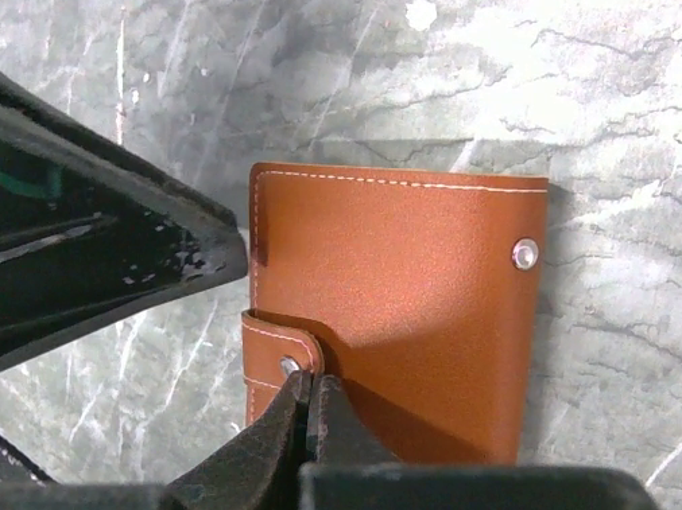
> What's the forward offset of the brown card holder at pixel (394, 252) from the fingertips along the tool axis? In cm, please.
1.6
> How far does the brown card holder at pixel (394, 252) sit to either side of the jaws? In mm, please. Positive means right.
+18
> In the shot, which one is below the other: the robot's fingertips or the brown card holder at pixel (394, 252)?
the robot's fingertips
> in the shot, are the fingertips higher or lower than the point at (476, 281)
lower
